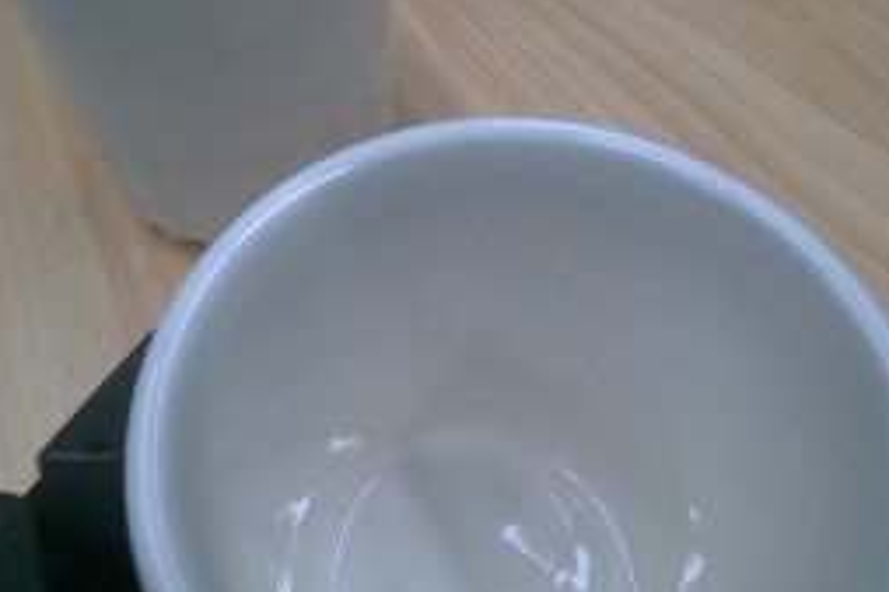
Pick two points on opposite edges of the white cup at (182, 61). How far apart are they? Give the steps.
Actual size ≈ 5.5 cm
Edge pixels: (50, 61), (390, 61)
Apparent size = 390 − 50 = 340 px
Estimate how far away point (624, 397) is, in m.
0.09
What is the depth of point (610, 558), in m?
0.09
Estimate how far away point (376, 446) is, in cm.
9.7
